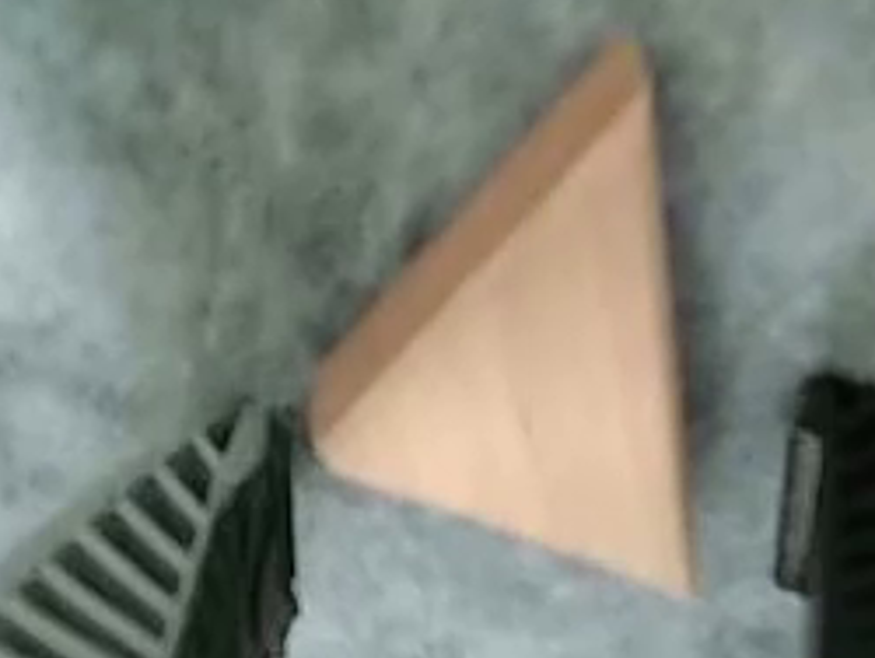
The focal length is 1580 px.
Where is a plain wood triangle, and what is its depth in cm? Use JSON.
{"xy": [530, 313], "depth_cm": 10.0}
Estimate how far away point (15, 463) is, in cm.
11.7
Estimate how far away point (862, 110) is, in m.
0.099
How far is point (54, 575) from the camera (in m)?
0.099
